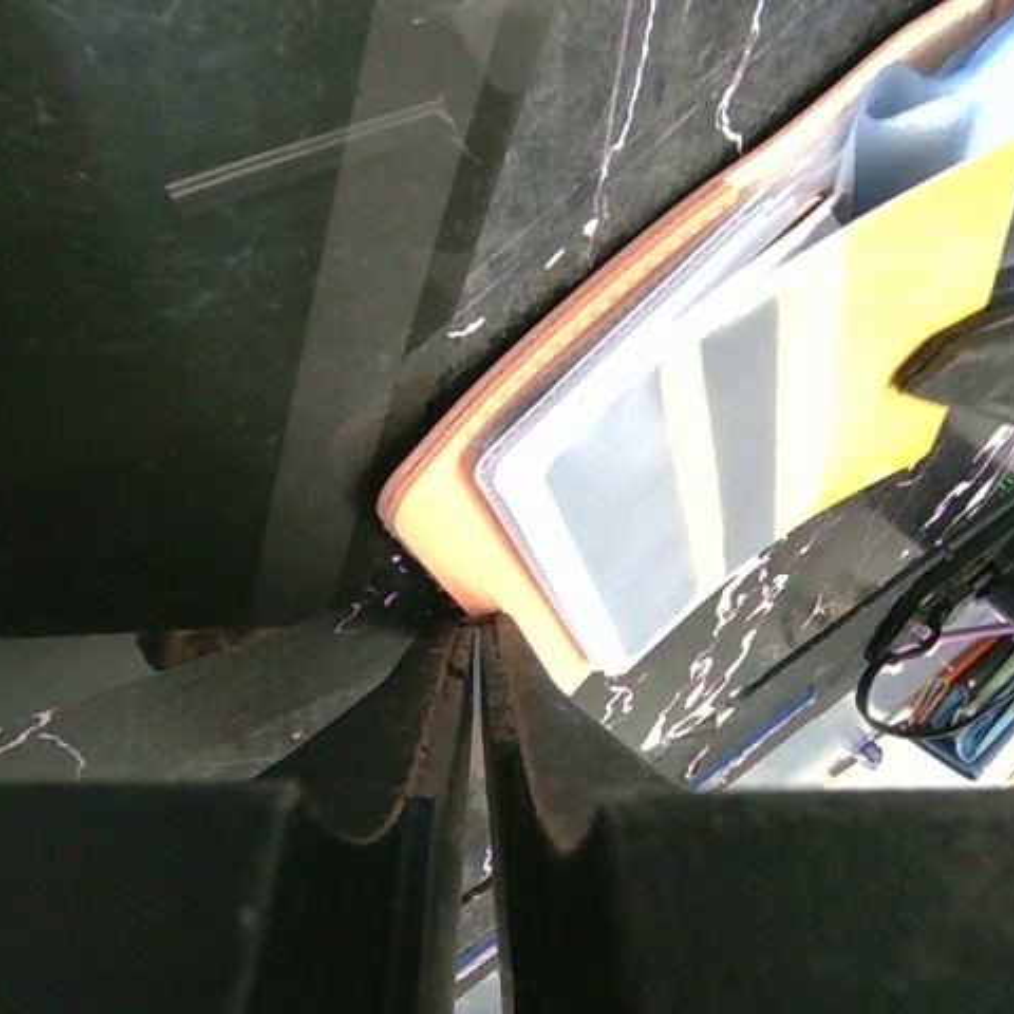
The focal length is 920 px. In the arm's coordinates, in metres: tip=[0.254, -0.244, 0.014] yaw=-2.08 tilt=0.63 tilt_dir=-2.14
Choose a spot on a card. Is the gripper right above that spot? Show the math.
Card: at (898, 296)
Spot straight below the gripper: (464, 615)
Gap right in the image ≈ 0.064 m
Gap up in the image ≈ 0.046 m
Image right, in the arm's axes = (cos(yaw), sin(yaw)) = (cos(-2.08), sin(-2.08)) = (-0.487, -0.873)
Image up, in the arm's axes = (-sin(yaw), cos(yaw)) = (0.873, -0.487)
Move = gap right * image right + gap up * image up = 0.064 * (-0.487, -0.873) + 0.046 * (0.873, -0.487) = (0.009, -0.078) m
Target = tip + move = (0.254, -0.244) + (0.009, -0.078) = (0.263, -0.322) m
Length of the move = sqrt(0.009^2 + (-0.078)^2) = 0.079 m
Lined up (within 0.02 m)? 0.079 >= 0.02, so no
